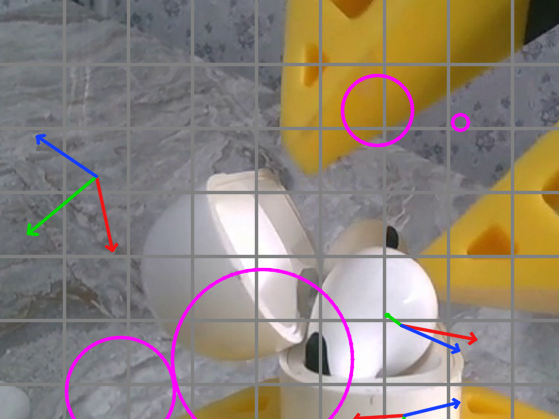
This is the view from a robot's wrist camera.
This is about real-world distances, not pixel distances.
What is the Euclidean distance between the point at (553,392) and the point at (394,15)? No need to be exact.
17 inches
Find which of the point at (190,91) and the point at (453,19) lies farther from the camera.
the point at (190,91)
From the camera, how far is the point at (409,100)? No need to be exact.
4 inches
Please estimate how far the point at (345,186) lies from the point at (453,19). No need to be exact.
19 inches
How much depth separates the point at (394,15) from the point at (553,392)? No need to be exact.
13 inches
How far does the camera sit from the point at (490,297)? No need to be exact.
3 inches
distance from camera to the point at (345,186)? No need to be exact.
23 inches
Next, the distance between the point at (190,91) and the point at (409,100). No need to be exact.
23 inches
